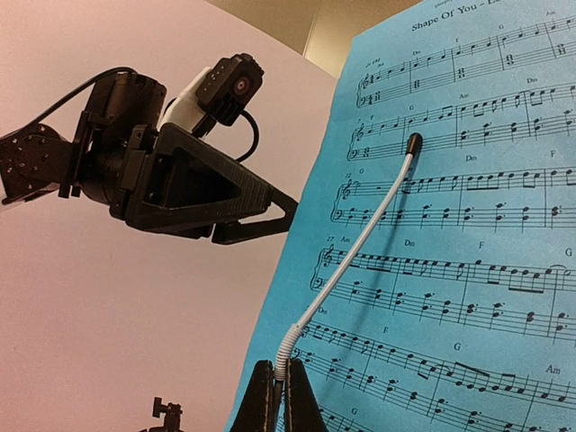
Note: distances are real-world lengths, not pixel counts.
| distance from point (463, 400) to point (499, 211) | 6.9cm |
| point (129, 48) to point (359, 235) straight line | 53.0cm |
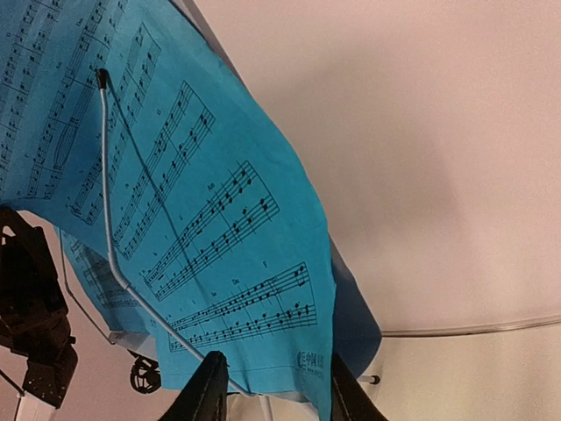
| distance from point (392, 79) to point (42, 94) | 38.7cm |
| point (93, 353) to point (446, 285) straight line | 86.9cm |
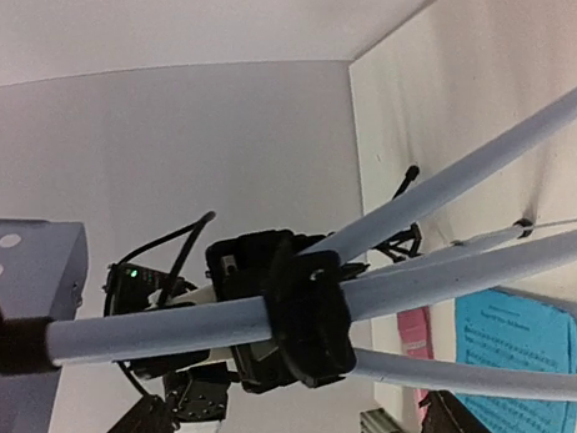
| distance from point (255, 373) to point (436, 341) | 44.3cm |
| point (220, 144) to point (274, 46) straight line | 20.4cm |
